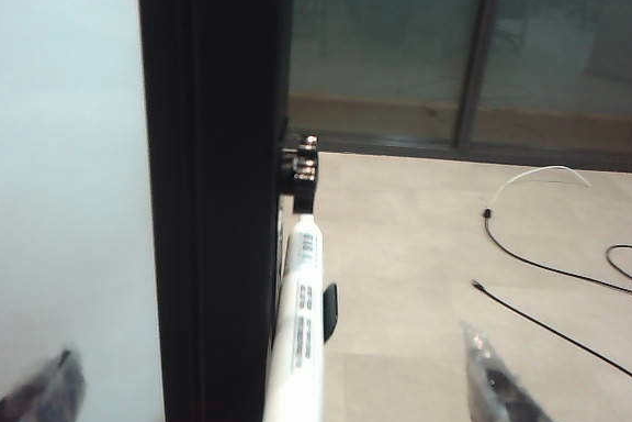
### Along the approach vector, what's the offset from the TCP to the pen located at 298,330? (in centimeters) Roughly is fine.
4cm.

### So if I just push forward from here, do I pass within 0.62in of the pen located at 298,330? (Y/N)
N.

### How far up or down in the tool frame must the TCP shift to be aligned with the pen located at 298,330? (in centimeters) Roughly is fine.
Down 4cm.

